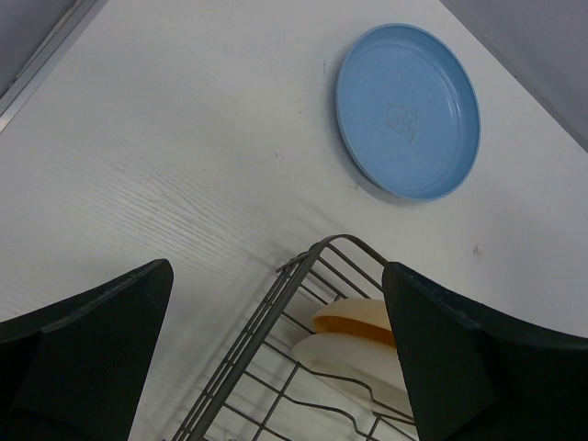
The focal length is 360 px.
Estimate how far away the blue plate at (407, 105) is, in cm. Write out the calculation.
Real size ≈ 20.0 cm
Edges: (379, 26), (436, 198)
Size in the image = √((436 - 379)² + (198 - 26)²) = 181 px
Depth = focal length · real size / size in the image = 360 · 20.0 / 181 = 39.8 cm
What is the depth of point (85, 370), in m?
0.087
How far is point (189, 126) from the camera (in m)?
0.325
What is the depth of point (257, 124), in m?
0.350
